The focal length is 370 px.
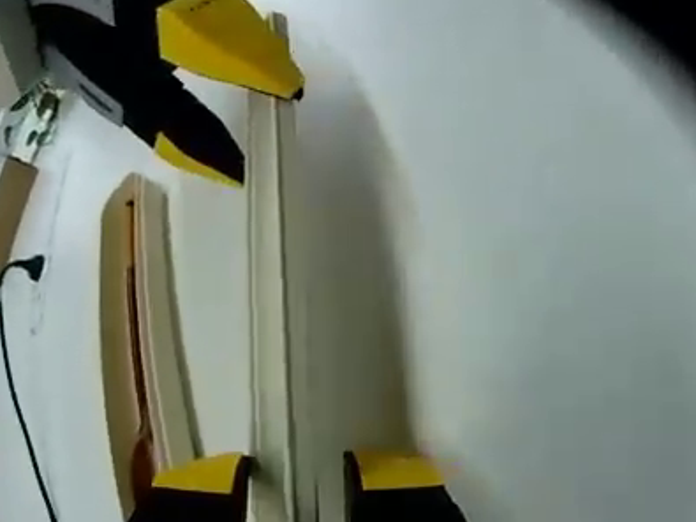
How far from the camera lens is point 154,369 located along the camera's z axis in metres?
0.156

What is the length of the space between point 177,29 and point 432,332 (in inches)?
4.84

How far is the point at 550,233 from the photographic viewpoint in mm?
112

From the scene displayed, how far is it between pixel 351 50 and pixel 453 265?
13.8 cm

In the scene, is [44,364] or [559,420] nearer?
[559,420]

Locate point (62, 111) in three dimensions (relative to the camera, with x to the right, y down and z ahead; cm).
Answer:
(-65.4, -36.7, 63.3)

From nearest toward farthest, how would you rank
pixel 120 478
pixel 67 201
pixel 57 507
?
pixel 120 478 < pixel 57 507 < pixel 67 201

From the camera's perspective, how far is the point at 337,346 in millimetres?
138

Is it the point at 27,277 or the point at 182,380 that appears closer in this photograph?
the point at 182,380

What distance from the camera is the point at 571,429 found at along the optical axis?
0.296 ft

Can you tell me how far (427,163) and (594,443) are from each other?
117 millimetres

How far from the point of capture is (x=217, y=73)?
0.310 feet

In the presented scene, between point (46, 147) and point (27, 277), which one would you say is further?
point (46, 147)

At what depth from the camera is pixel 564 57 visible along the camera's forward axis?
0.124 m

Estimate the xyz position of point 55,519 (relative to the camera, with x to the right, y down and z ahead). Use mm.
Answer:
(-277, 249, 208)

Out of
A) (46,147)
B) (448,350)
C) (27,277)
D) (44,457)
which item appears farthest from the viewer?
(46,147)

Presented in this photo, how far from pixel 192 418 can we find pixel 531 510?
0.153m

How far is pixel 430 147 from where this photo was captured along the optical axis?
14.4 cm

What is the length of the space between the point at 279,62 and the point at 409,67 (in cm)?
9.3

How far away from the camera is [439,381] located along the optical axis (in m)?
0.116

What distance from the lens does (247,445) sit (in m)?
0.141

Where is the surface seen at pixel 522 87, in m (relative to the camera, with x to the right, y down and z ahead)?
(0.074, -0.072, 0.131)

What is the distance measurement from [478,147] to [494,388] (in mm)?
88
